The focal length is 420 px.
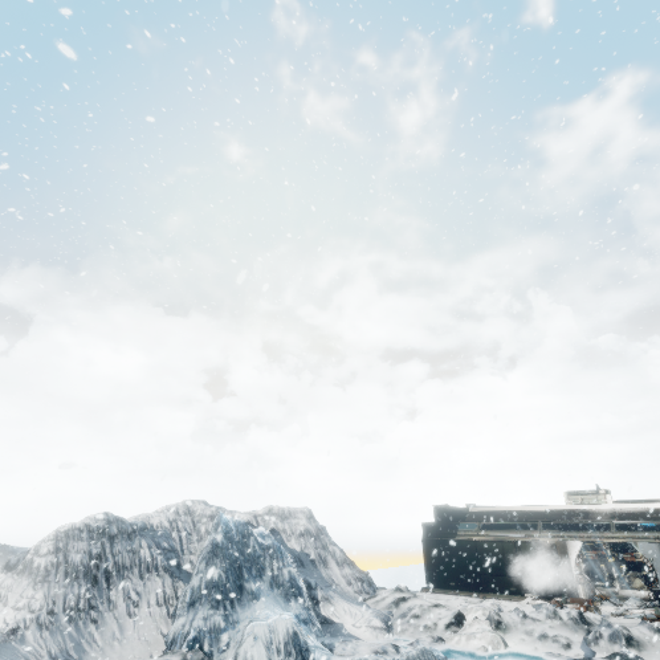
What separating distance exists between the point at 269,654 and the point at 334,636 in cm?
511

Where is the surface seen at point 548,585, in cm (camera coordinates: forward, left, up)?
(2360, -1158, -1374)

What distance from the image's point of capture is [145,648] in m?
17.1

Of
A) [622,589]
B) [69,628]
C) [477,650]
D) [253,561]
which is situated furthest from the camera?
[622,589]

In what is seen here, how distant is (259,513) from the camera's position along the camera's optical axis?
28075mm

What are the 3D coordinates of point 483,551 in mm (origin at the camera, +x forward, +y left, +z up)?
(25921, -8980, -13248)

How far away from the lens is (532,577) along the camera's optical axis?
2400cm

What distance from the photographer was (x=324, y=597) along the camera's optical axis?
22.3 metres

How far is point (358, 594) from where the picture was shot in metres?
25.0

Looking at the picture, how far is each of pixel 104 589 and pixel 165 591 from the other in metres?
2.71

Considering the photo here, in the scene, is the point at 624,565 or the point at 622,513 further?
the point at 624,565

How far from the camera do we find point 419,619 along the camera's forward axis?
21.1 m

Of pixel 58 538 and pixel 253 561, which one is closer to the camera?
pixel 58 538

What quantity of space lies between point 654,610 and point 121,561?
80.1 ft

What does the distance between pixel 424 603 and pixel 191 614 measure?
12.0 metres

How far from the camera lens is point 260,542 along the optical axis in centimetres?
2389

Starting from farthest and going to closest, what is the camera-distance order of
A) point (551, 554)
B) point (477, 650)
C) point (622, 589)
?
point (622, 589)
point (551, 554)
point (477, 650)

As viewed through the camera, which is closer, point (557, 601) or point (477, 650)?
point (477, 650)

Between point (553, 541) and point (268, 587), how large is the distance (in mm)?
15514

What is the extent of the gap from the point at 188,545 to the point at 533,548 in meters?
19.1

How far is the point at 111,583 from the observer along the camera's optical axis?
62.4 feet

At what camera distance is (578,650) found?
17.6 m

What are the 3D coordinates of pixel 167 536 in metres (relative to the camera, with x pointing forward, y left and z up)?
(23.41, 8.98, -11.42)
